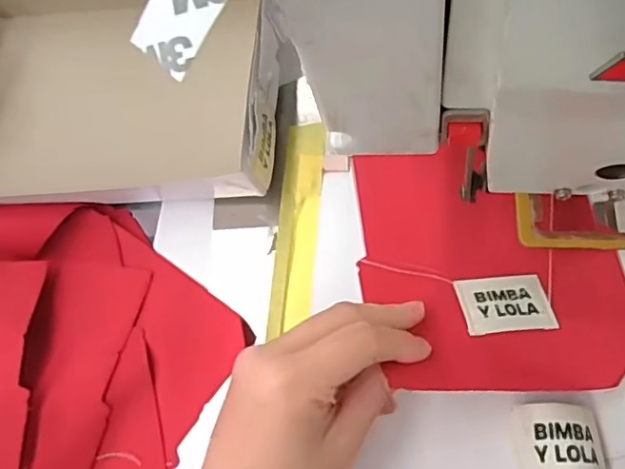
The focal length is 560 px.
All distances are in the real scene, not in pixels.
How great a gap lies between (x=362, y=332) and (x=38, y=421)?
0.590 ft

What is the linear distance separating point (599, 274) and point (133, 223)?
0.926 ft

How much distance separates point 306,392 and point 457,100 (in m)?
0.127

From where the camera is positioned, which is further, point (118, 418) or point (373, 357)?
point (118, 418)

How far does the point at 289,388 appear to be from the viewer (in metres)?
0.231

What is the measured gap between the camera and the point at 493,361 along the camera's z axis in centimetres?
27.5

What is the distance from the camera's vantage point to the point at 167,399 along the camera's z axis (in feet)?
1.088

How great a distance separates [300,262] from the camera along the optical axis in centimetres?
34.2

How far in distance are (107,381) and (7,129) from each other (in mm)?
191

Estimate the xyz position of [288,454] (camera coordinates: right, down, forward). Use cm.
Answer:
(-0.7, 8.5, 23.5)

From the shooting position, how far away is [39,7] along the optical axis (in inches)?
17.04

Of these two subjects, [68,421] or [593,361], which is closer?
[593,361]

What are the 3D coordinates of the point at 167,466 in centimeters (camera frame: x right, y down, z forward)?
(-7.2, 11.9, 32.2)

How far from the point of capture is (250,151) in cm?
32.0

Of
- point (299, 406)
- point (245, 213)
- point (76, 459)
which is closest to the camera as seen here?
point (299, 406)

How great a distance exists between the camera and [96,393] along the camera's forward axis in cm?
32.6

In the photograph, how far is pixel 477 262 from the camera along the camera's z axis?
0.313 metres

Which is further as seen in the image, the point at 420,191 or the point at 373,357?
the point at 420,191

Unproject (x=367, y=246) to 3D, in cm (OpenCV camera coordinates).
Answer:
(3.3, 0.7, 32.7)

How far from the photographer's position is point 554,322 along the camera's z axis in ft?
0.948

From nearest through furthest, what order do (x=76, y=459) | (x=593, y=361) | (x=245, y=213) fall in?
(x=593, y=361) → (x=76, y=459) → (x=245, y=213)

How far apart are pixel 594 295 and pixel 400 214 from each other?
0.118 meters

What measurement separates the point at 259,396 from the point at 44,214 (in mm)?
206
